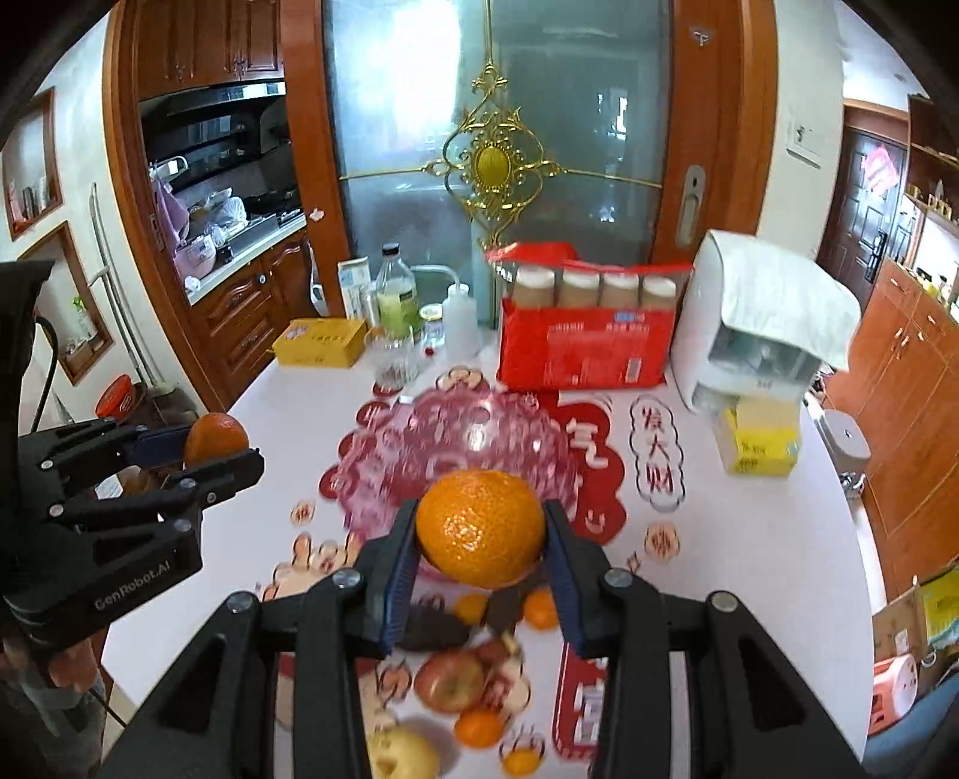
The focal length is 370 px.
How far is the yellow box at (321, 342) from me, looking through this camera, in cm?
64
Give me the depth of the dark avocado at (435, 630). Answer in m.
0.30
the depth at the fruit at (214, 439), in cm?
14
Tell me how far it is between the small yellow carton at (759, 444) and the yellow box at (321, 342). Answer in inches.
30
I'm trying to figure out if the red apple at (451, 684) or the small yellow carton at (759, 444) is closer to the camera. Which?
red apple
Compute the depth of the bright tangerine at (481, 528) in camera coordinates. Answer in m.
0.10
